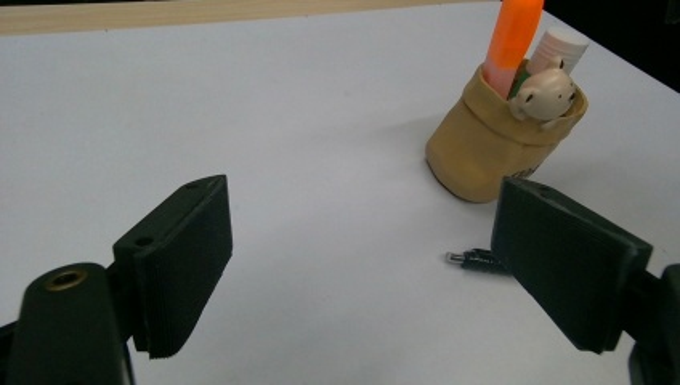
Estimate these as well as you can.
[request] Pixel (366, 53) from pixel (82, 191), distance?
A. 5.1 in
B. 11.0 in
[reply] B. 11.0 in
[request] Pixel (244, 318) from pixel (363, 265), distance?
A. 5.5 in
B. 1.5 in
C. 2.8 in
[reply] C. 2.8 in
[request] Pixel (461, 320) from pixel (321, 342), distance?
A. 1.6 in
B. 6.1 in
C. 3.2 in
D. 0.8 in
[reply] C. 3.2 in
[request] what depth is pixel (321, 342) at
A. 3.4 in
B. 6.9 in
[reply] B. 6.9 in
[request] So how far away from us is pixel (318, 337) in this picture?
A. 13.6 in
B. 7.0 in
[reply] B. 7.0 in
